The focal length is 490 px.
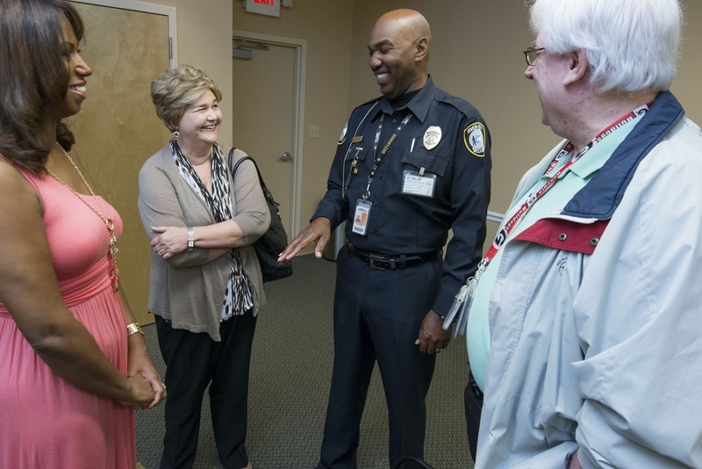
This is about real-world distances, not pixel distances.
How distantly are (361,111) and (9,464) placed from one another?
1584 mm

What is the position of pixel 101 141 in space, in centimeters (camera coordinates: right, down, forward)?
(-152, -56, 299)

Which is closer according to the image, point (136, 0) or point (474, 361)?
point (474, 361)

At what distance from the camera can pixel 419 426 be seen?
186 cm

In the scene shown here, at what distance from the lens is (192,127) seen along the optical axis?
169cm

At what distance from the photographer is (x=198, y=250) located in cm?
164

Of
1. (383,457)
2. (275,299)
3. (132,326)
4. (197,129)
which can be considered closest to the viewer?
(132,326)

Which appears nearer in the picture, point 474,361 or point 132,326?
point 474,361

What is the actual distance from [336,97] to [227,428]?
3814mm

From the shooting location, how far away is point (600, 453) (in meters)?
0.78

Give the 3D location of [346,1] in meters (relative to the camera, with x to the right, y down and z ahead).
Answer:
(-0.05, -2.32, 4.89)

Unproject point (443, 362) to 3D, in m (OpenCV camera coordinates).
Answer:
(0.58, 0.80, 3.09)

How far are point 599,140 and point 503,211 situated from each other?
3022mm

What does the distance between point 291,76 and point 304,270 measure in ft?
6.17

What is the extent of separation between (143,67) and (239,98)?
1492mm

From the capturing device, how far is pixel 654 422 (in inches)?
28.8

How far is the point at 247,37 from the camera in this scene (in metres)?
4.33

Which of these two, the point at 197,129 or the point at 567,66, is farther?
the point at 197,129

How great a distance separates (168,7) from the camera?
3.06m

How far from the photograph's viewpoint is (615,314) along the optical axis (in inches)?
30.4

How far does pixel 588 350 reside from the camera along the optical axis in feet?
2.63

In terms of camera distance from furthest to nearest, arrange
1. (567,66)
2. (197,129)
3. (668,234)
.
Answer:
(197,129) → (567,66) → (668,234)

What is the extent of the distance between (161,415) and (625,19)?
8.00ft
